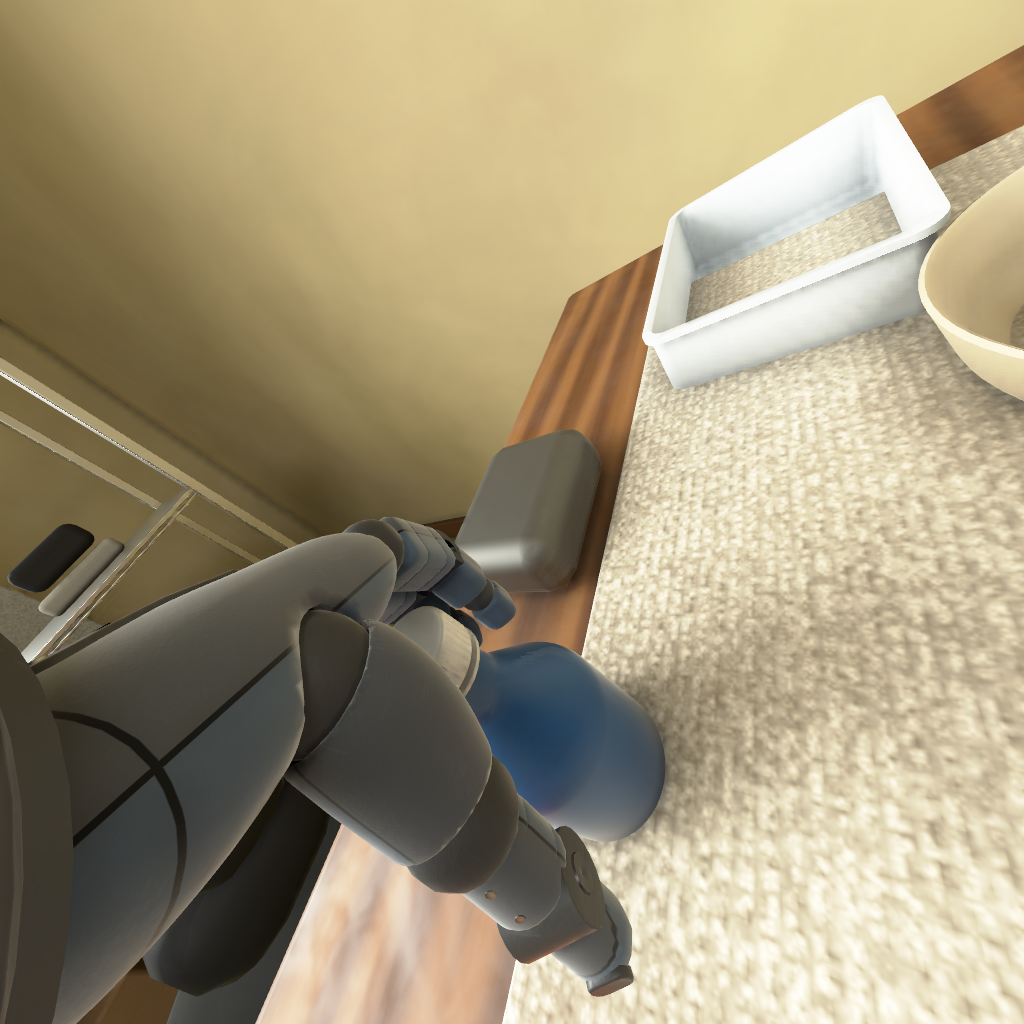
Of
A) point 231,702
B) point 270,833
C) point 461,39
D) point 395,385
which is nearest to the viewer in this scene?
point 231,702

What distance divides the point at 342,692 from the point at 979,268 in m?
0.31

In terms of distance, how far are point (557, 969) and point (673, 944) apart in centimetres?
4.4

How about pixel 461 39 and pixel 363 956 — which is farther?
pixel 461 39

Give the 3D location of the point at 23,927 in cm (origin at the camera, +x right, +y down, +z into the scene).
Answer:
(-3.6, 3.1, 3.1)

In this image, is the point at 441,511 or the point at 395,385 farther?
the point at 441,511

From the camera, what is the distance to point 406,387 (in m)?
1.18

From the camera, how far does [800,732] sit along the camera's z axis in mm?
148

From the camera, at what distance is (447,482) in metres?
1.52

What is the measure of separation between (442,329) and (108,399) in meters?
1.68

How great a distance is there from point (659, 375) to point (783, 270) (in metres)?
0.12

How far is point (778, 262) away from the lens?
1.062 ft

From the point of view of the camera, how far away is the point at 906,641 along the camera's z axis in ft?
0.48

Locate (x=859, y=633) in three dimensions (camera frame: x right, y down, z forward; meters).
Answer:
(0.128, 0.045, 0.155)

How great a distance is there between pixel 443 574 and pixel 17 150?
5.218 ft

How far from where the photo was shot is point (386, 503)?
179.4 centimetres

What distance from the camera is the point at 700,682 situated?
0.18 metres

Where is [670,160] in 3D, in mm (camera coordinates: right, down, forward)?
(235, -522, 623)

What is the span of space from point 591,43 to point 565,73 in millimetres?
43

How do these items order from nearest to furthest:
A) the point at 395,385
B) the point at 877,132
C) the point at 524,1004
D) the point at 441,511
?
the point at 524,1004 → the point at 877,132 → the point at 395,385 → the point at 441,511

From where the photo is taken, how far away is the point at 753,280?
0.33 m

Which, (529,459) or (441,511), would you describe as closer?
(529,459)

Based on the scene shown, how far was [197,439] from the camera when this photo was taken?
1.85 m
